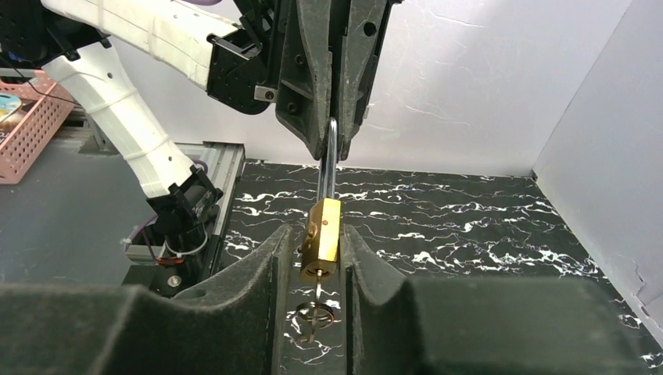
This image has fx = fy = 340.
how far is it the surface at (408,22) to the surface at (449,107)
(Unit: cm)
21.4
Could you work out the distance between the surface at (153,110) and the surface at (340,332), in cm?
61.2
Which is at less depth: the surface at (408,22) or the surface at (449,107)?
surface at (408,22)
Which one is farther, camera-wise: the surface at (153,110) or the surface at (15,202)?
surface at (153,110)
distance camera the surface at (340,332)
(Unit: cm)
48.9
